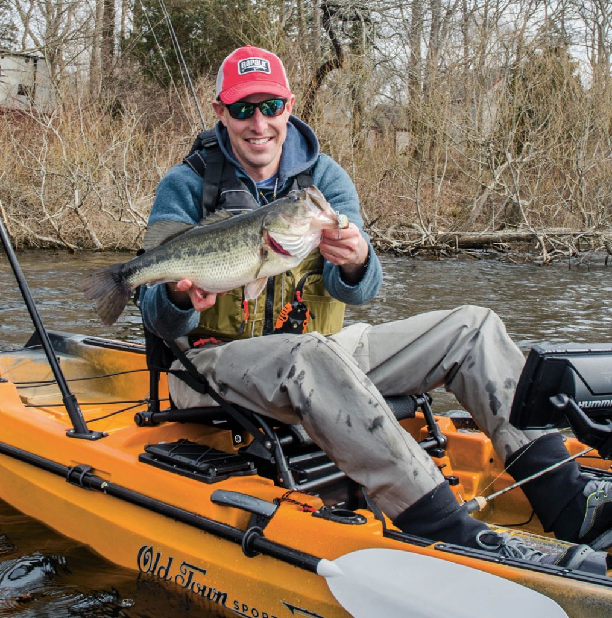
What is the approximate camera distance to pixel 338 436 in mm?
2701

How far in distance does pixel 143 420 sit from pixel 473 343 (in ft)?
5.02

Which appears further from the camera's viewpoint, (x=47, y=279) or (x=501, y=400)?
(x=47, y=279)

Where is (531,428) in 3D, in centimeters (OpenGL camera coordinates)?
(78, -41, -262)

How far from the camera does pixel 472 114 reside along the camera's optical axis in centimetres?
1549

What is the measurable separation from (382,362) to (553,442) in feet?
2.51

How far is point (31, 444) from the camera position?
3.64 m

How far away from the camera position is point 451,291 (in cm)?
1128

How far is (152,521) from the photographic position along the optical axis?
3117mm

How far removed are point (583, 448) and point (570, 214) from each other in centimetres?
1290

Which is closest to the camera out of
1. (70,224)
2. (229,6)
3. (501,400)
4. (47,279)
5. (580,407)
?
(580,407)

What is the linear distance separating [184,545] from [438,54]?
14788mm

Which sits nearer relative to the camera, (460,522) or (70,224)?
(460,522)

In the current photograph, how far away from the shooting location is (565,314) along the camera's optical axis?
9680 mm

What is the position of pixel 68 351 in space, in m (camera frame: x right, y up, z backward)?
(-1.62, -0.29, -5.20)

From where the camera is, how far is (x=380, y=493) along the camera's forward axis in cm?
269

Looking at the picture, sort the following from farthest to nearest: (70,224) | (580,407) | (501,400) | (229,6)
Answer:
(229,6)
(70,224)
(501,400)
(580,407)

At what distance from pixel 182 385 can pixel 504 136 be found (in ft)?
41.4

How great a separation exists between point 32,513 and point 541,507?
7.80 feet

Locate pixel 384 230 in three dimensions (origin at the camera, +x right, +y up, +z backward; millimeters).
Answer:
(1641, 1622, -15797)

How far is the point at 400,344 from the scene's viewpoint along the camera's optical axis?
10.7 feet

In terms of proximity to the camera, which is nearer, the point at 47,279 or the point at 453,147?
the point at 47,279

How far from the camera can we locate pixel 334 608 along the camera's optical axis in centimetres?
252
